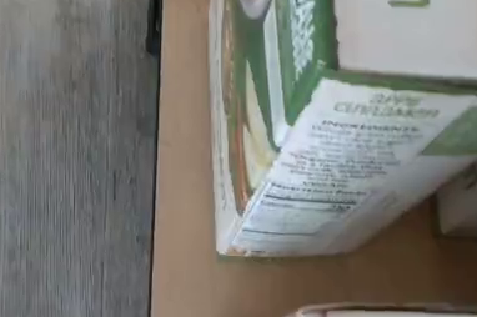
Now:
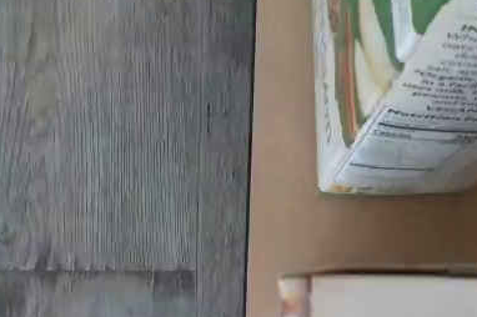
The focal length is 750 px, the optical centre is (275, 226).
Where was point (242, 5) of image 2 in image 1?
[147, 83]
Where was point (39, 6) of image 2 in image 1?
out of view
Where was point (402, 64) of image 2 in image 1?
[279, 148]
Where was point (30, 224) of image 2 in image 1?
out of view
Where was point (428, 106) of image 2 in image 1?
[304, 182]
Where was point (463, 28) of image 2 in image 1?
[324, 122]
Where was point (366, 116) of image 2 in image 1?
[253, 189]
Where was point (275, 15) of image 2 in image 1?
[176, 95]
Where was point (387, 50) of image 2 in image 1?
[267, 135]
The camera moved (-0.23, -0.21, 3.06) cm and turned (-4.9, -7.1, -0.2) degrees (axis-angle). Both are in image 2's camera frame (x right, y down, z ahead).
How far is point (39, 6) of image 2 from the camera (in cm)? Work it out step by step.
Same point in image 1: out of view, so can't triangulate
Depth by eye ≈ 42.1 cm
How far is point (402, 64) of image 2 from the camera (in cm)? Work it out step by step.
Same point in image 1: (279, 148)
Lens distortion: small
Corrected for the turn = (279, 148) rotated by (4.9, 7.1, 0.2) degrees = (374, 82)
Disparity in x = 374 − 402 = -28 px
Pixels from centre = 374 − 275 = 99 px
Depth = (focal length × move right − pixels from centre × move ahead) ÷ disparity = (750 × (-0.23) − 99 × 3.06) ÷ (-28) = (-172.5 − 302.94) ÷ (-28) = -475.44 ÷ (-28) = 17.0 cm
